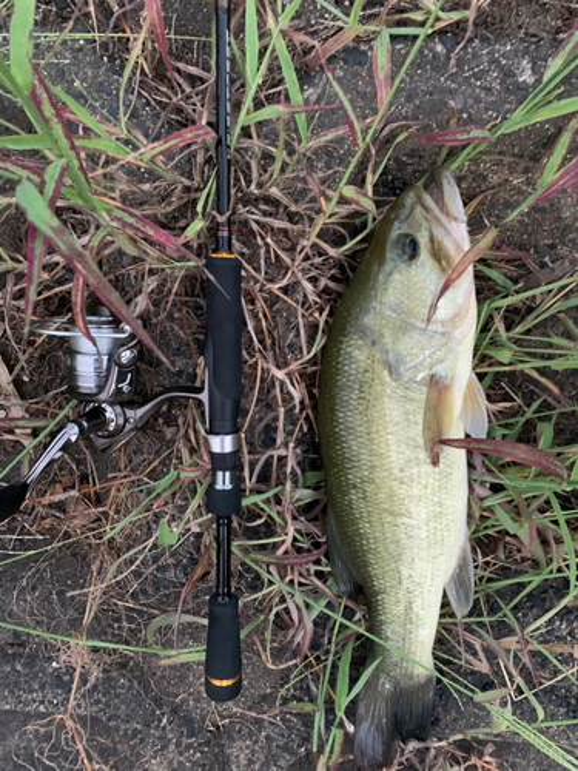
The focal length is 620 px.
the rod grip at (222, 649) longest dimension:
7.2 centimeters
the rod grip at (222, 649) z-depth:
43.7 centimeters
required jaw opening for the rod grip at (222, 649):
2.3 centimeters
